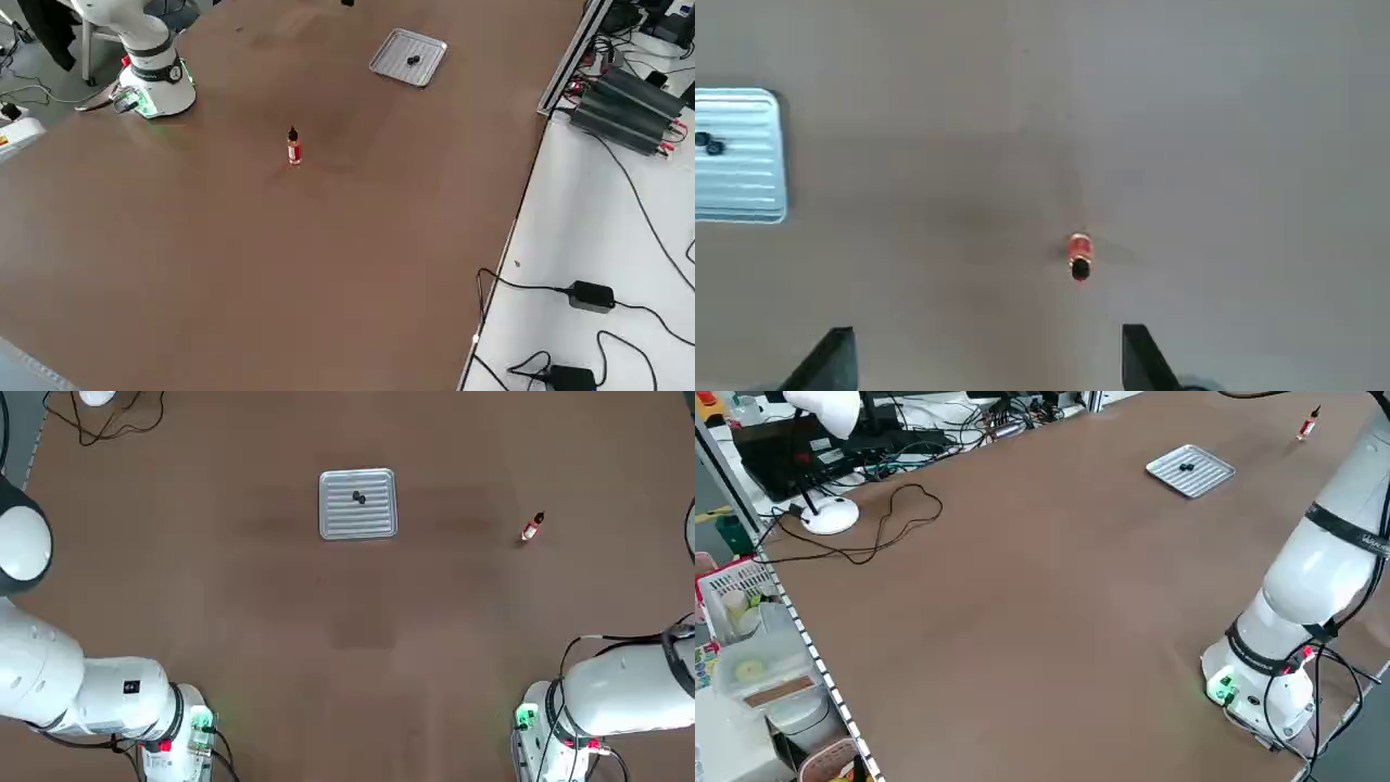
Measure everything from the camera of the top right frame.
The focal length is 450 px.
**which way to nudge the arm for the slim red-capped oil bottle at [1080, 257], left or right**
right

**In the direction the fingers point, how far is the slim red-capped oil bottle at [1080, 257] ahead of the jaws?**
About 16.1in.

